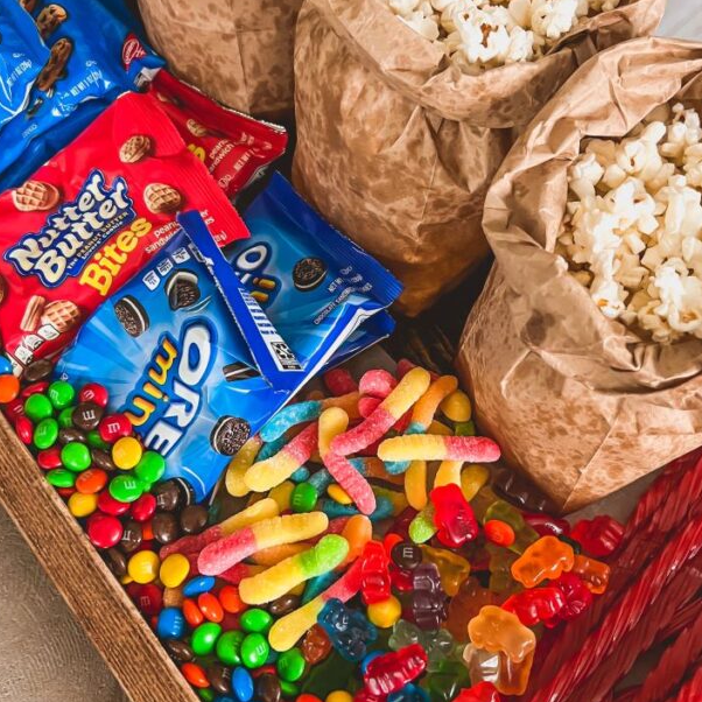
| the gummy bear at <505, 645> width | 1.5 cm |
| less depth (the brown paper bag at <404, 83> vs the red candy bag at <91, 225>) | the brown paper bag |
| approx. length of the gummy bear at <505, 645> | 3.1 cm |
